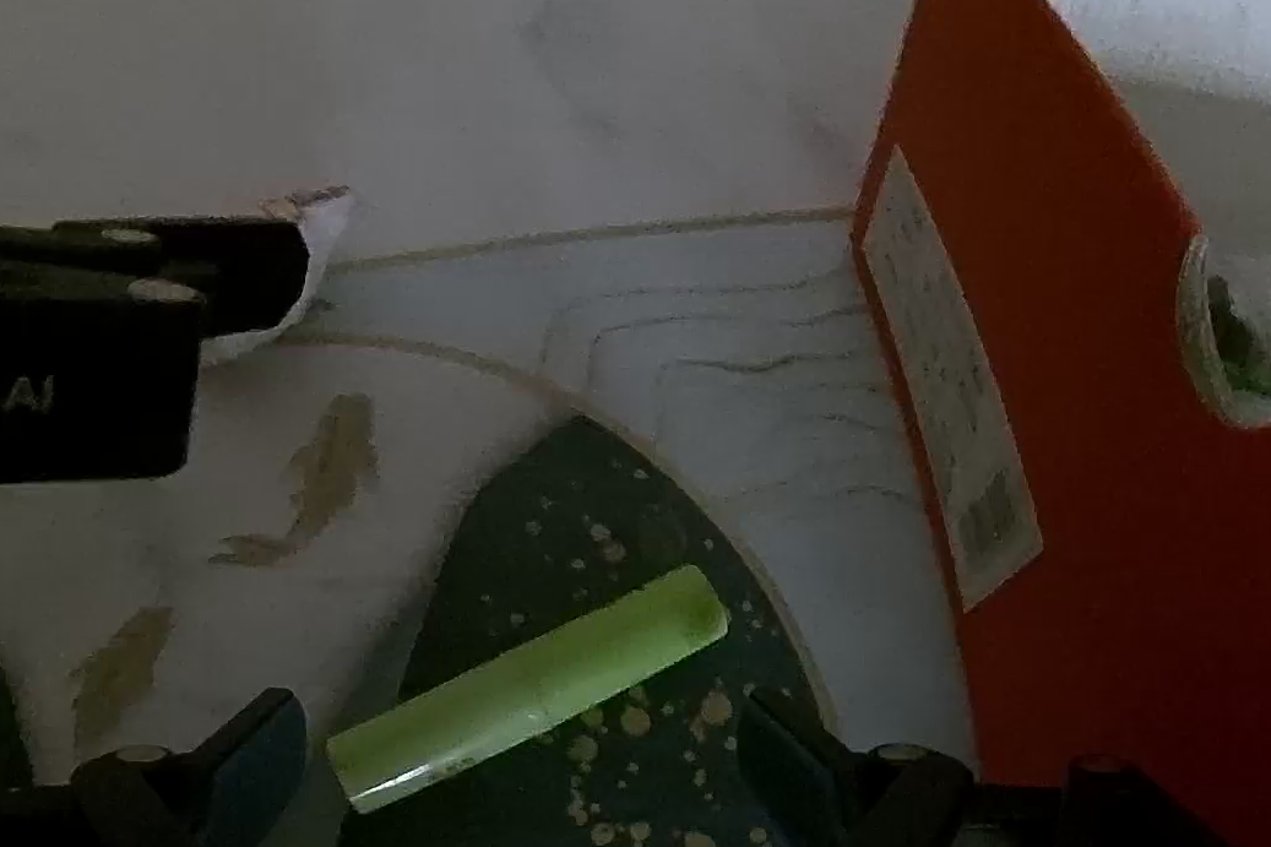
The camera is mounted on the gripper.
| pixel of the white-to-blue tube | Not in the image. |
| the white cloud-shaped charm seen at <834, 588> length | White cloud-shaped charm not found. |
